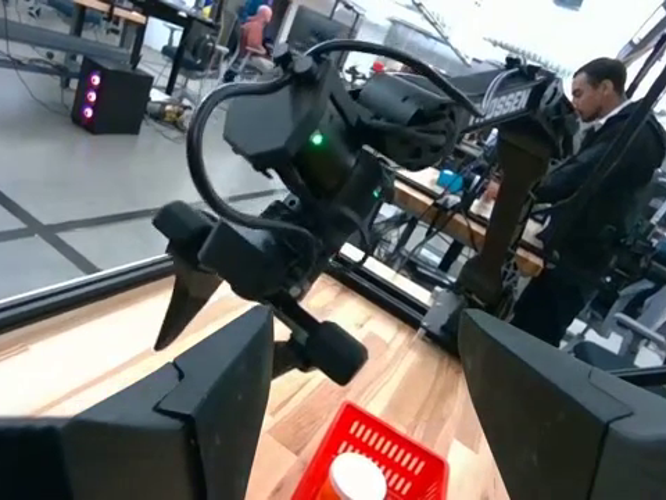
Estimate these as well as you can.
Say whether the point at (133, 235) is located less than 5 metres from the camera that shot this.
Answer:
Yep
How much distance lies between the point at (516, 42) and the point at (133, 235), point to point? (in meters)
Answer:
3.91 metres
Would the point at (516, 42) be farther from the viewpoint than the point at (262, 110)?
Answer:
Yep
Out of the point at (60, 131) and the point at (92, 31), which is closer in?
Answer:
The point at (60, 131)
